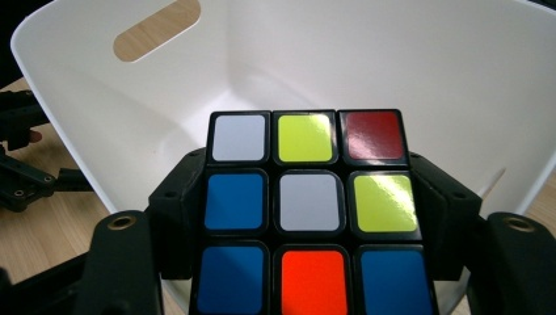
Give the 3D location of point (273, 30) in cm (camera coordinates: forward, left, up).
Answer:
(26.7, 0.4, 11.9)

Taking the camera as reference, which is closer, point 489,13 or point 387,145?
point 387,145

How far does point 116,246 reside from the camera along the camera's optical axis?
59mm

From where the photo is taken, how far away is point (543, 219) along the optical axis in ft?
0.708

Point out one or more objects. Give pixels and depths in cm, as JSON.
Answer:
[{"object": "cube", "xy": [308, 213], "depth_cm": 7.7}]

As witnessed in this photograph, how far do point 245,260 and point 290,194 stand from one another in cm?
2.1

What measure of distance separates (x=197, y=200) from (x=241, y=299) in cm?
2.8

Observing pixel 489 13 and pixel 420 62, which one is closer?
pixel 489 13

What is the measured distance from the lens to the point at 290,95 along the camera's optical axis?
0.303 m

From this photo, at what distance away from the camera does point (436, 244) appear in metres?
0.071

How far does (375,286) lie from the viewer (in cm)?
6.8

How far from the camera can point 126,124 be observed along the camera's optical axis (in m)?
0.248

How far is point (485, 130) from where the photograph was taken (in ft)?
0.549

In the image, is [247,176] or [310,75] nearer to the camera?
[247,176]

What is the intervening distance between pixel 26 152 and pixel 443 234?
0.404 meters

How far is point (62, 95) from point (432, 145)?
256 millimetres

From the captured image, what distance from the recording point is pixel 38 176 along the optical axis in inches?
9.12

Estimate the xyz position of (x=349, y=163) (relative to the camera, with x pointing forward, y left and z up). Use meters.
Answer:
(0.083, -0.021, -0.002)
